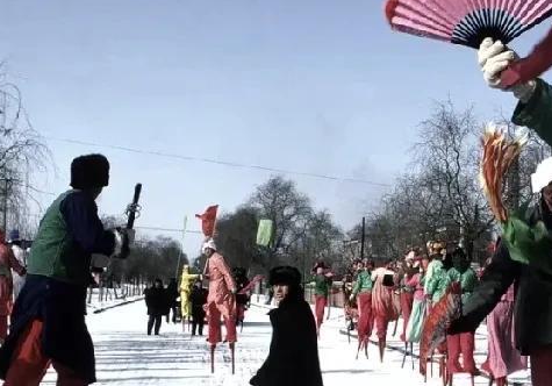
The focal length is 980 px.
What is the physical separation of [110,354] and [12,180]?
14753mm

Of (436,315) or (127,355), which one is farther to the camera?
(127,355)

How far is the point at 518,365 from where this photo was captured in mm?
9947

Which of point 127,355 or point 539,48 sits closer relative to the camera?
point 539,48

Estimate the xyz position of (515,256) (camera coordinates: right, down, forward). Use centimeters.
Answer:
(80, 21, 325)

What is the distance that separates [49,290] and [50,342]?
28cm

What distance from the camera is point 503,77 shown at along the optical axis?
274cm

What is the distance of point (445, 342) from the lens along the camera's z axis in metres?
12.4

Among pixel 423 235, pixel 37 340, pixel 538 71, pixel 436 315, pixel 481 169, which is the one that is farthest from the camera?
pixel 423 235

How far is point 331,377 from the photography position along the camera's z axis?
15112 millimetres

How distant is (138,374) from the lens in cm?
1510

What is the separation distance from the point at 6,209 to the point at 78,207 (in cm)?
2922

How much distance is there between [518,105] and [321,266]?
25817mm

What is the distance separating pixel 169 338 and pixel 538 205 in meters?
21.1

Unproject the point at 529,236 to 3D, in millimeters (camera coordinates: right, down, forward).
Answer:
(834, 142, 3192)

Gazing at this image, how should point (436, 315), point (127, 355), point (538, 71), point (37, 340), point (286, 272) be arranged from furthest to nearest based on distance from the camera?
point (127, 355) → point (436, 315) → point (286, 272) → point (37, 340) → point (538, 71)

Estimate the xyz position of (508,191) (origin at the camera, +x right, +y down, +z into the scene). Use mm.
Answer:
(932, -8, 3900)

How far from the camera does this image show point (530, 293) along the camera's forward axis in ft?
15.1

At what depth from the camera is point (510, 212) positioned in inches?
132

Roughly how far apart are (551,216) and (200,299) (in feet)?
75.6

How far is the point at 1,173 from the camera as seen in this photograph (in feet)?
109

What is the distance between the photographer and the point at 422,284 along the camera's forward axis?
58.2ft

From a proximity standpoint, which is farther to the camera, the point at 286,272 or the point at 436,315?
the point at 436,315
